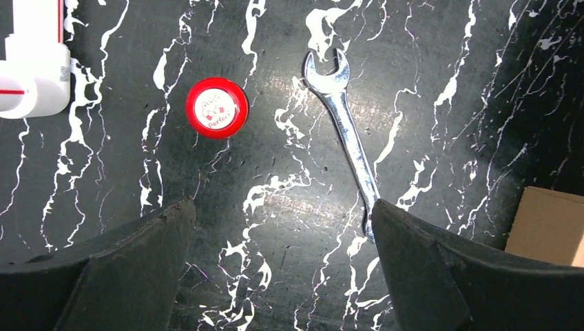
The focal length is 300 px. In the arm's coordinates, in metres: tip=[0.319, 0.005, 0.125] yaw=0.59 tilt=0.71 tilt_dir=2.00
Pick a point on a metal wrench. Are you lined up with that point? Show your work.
Metal wrench: at (327, 85)
Where the gripper would land if lowered straight down: (266, 166)
Offset right in the picture ≈ 0.050 m
Offset up in the picture ≈ 0.067 m
Picture right, in the arm's axes = (cos(yaw), sin(yaw)) = (cos(0.59), sin(0.59)) = (0.831, 0.556)
Picture up, in the arm's axes = (-sin(yaw), cos(yaw)) = (-0.556, 0.831)
Move = offset right × picture right + offset up × picture up = 0.050 × (0.831, 0.556) + 0.067 × (-0.556, 0.831) = (0.004, 0.083) m
New position = tip + move = (0.319, 0.005) + (0.004, 0.083) = (0.323, 0.088) m
Distance to move = √(0.004² + 0.083²) = 0.083 m
Lined up (within 0.02 m)? 0.083 ≥ 0.02, so no
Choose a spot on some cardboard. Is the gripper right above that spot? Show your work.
Cardboard: at (546, 234)
Where the gripper would land if lowered straight down: (266, 166)
Offset right in the picture ≈ 0.248 m
Offset up in the picture ≈ -0.060 m
Picture right, in the arm's axes = (cos(yaw), sin(yaw)) = (cos(0.59), sin(0.59)) = (0.831, 0.556)
Picture up, in the arm's axes = (-sin(yaw), cos(yaw)) = (-0.556, 0.831)
Move = offset right × picture right + offset up × picture up = 0.248 × (0.831, 0.556) + (-0.060) × (-0.556, 0.831) = (0.239, 0.088) m
New position = tip + move = (0.319, 0.005) + (0.239, 0.088) = (0.558, 0.093) m
Distance to move = √(0.239² + 0.088²) = 0.255 m
Lined up (within 0.02 m)? 0.255 ≥ 0.02, so no
